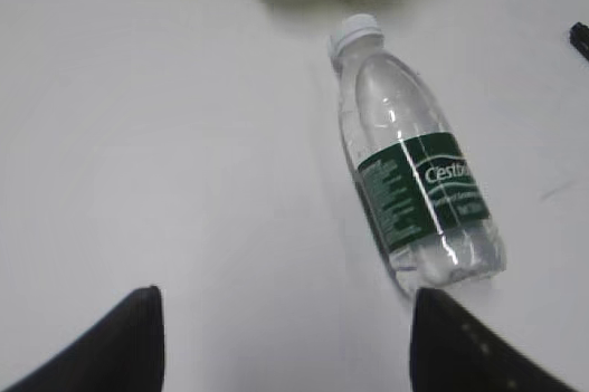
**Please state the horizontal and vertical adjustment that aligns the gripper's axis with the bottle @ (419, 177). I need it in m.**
Move 0.075m to the right and 0.029m down.

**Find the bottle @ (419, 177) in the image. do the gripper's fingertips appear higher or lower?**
The gripper's fingertips are lower in the image.

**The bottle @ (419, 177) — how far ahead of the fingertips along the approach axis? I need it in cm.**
That'd be 18.0cm.

